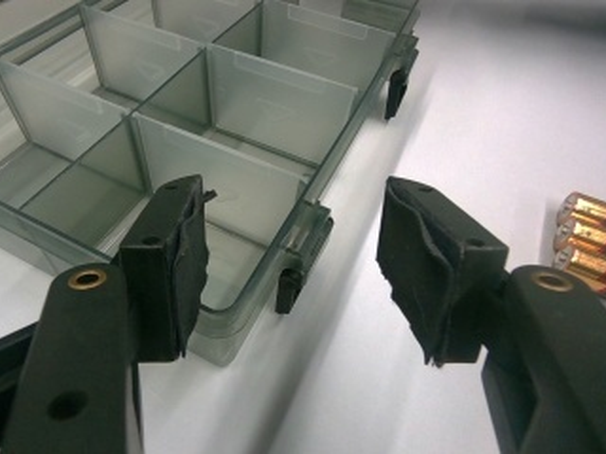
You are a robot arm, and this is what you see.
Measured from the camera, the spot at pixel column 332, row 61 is 19cm away.
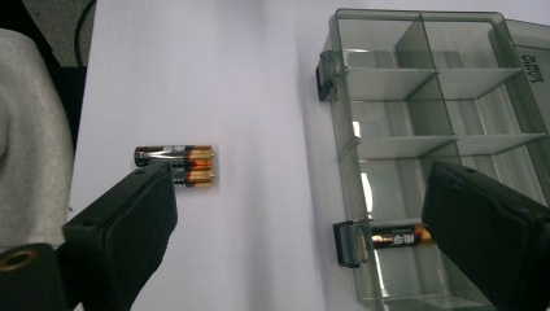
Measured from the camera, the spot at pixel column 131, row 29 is 22cm away.
